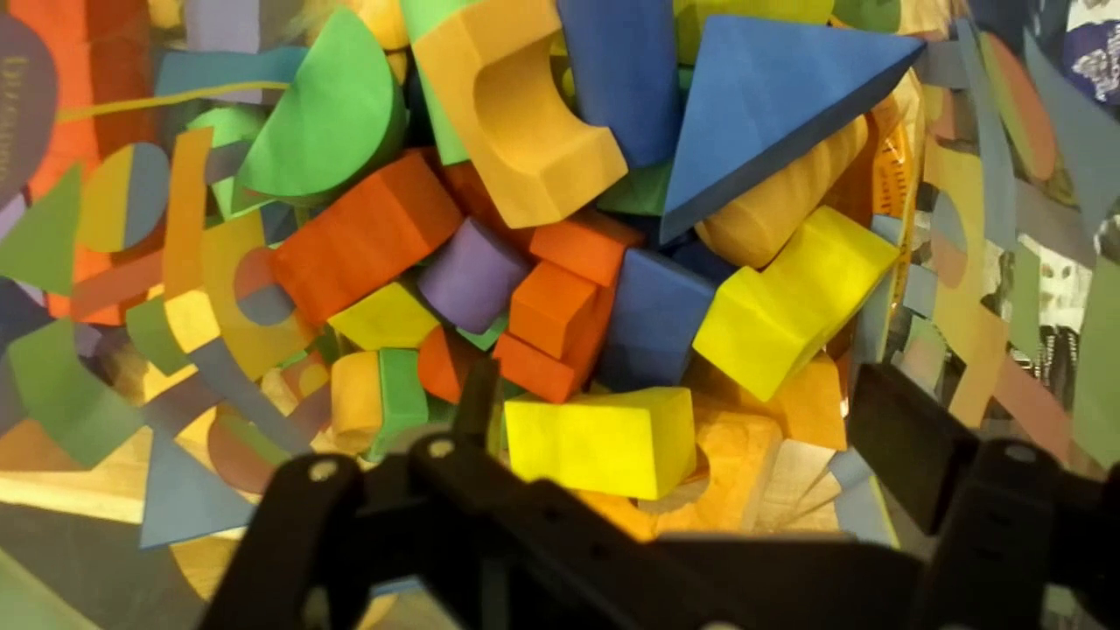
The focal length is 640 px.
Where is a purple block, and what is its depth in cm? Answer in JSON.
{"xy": [472, 278], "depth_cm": 26.5}
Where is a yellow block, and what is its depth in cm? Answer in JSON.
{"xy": [608, 443], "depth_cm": 25.8}
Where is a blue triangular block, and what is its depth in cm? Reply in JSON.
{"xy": [791, 77], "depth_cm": 21.2}
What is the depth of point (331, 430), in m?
0.294
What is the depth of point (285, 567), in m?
0.085
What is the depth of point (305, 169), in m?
0.251
